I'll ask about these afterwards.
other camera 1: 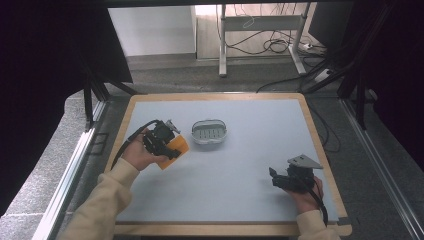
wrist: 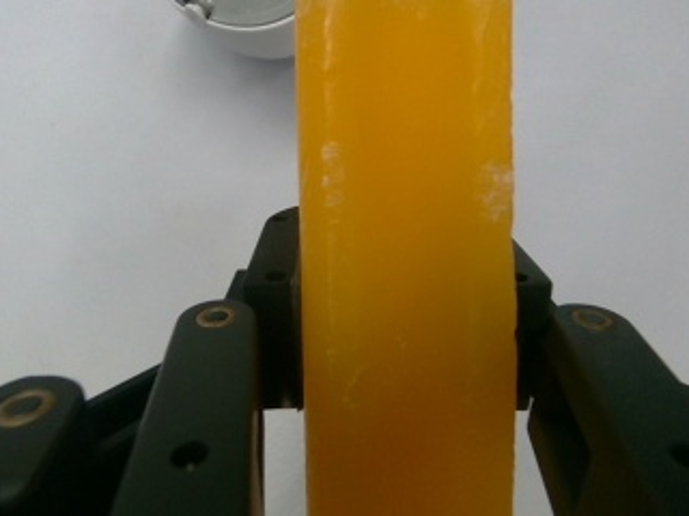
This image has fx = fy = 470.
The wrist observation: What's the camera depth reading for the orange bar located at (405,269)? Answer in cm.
7.2
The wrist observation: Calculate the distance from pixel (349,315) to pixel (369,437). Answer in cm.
2.0
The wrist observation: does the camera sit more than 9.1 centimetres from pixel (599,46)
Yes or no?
Yes.
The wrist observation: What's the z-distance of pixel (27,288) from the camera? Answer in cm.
21.7
